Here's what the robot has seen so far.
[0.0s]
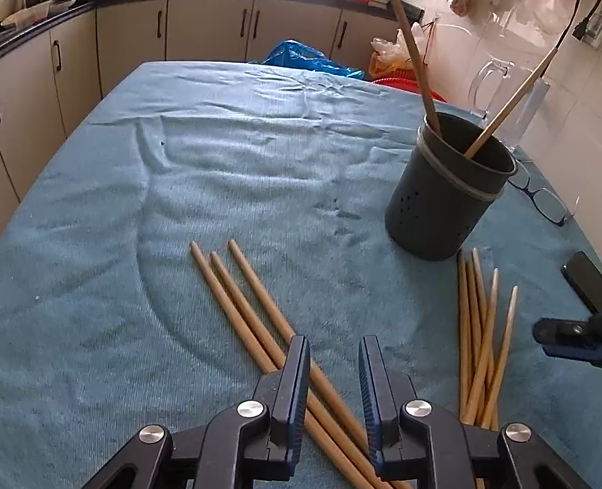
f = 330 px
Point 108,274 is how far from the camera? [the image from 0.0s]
7.9 in
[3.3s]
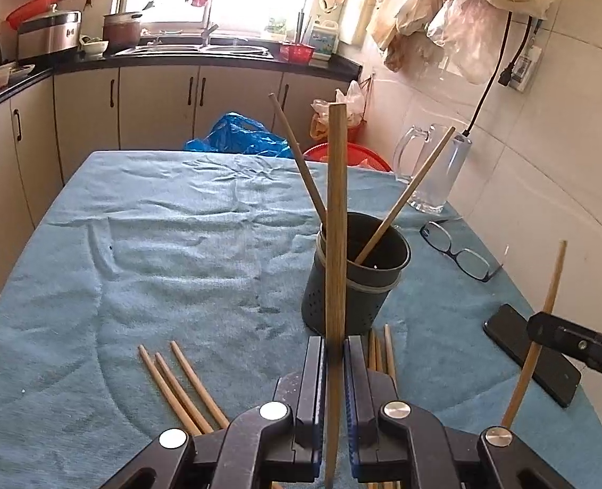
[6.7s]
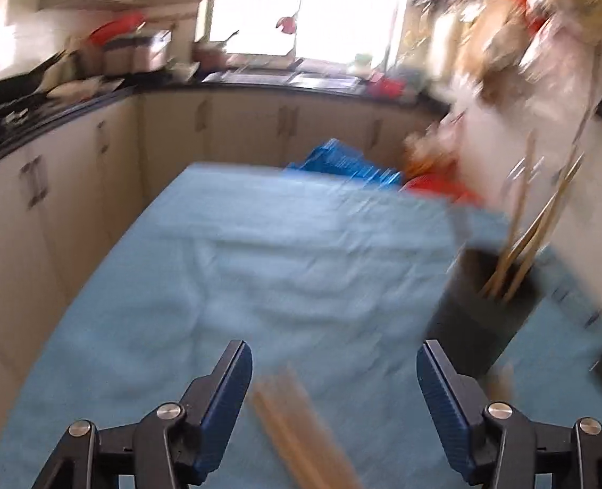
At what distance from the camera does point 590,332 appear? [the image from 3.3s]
4.7 in
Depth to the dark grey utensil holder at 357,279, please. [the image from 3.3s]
9.9 in
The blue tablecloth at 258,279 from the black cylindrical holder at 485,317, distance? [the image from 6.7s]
8.7 in
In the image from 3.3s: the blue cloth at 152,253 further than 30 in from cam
No
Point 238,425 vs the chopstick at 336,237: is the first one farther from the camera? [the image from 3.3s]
No
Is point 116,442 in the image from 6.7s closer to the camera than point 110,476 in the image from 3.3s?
Yes
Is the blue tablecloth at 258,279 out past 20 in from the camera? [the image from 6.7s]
No
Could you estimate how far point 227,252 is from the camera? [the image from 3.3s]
14.7 in
